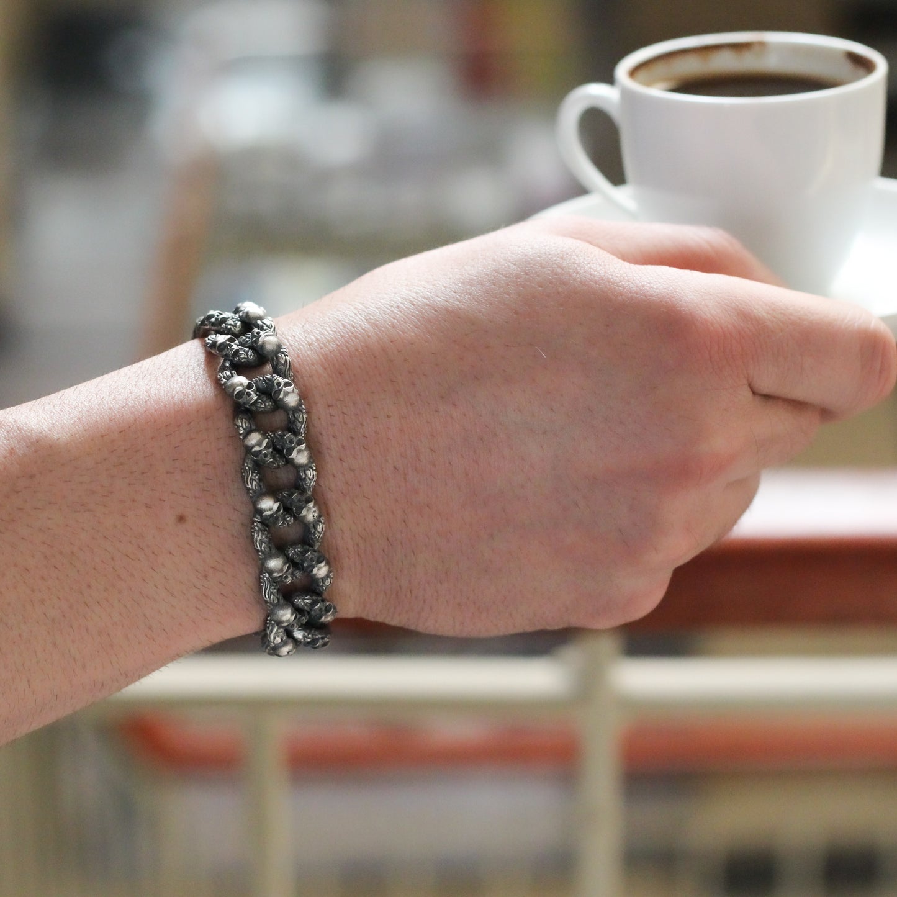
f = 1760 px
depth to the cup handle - 0.44 m
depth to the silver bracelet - 0.36 m
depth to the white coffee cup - 0.39 m
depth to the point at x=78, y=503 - 0.36 m
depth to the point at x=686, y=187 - 0.40 m
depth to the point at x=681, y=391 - 0.36 m
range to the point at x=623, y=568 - 0.37 m
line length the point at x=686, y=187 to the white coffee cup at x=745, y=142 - 0.02 m
